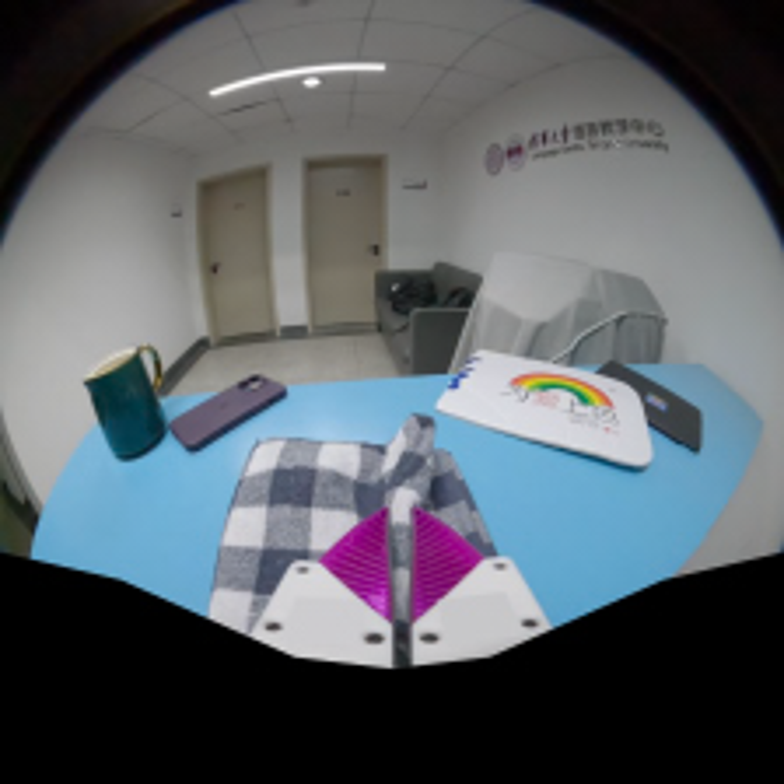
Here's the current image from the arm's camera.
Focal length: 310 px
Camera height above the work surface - 208 millimeters
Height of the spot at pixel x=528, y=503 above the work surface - 0 millimeters
